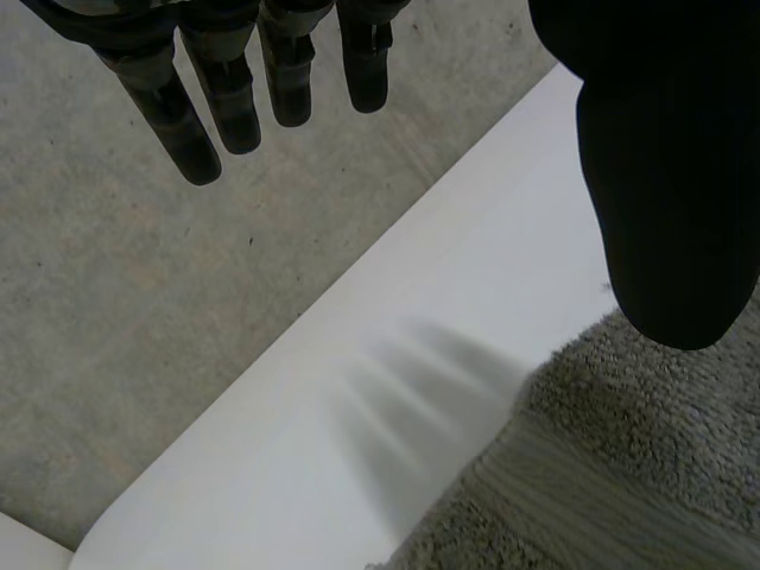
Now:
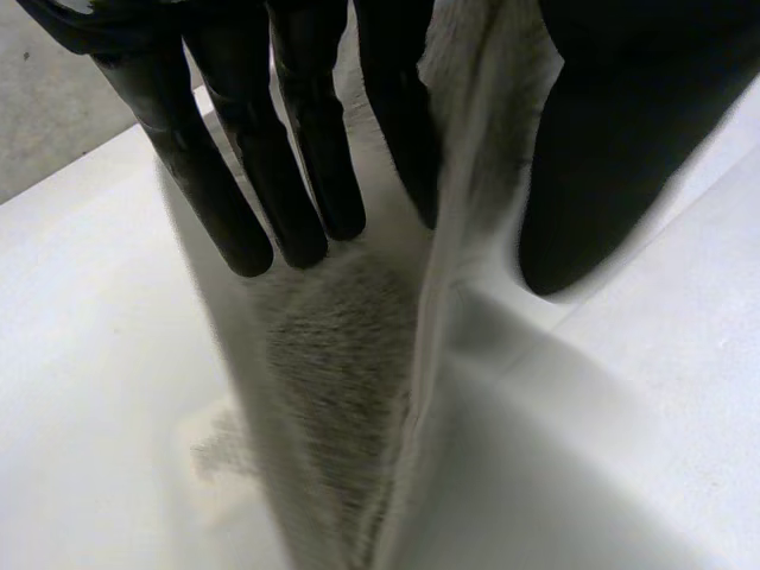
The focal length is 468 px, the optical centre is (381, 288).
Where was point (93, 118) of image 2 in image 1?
[304, 280]
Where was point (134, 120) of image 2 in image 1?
[338, 274]
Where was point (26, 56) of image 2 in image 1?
[251, 241]
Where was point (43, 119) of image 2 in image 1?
[265, 292]
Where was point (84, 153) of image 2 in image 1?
[299, 315]
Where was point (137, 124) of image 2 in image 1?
[340, 276]
